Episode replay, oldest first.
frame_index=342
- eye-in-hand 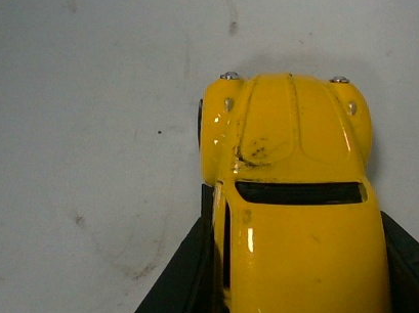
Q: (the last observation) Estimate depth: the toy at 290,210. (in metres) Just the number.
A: 0.084
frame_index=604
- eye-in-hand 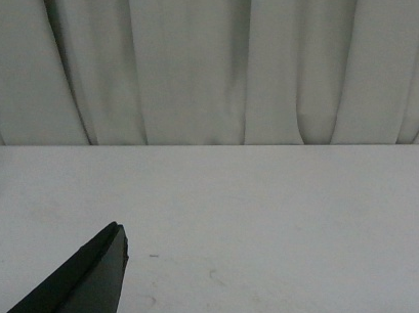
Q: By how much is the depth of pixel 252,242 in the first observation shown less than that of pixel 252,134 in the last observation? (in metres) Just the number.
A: 0.515
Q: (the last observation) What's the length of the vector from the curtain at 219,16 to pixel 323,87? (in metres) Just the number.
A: 0.168
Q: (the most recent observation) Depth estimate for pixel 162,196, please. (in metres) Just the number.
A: 0.529
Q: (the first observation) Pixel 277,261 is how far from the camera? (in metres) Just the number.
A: 0.079
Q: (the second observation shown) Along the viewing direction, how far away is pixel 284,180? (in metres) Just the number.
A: 0.544
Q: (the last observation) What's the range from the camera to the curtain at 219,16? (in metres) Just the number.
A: 0.478
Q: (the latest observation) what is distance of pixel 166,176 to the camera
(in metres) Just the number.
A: 0.563
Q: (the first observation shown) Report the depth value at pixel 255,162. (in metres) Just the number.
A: 0.093
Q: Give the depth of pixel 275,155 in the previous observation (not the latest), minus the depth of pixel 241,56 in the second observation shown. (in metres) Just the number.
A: -0.422
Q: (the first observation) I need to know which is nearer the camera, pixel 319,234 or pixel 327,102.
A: pixel 319,234
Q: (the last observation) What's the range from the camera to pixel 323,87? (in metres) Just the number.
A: 0.534
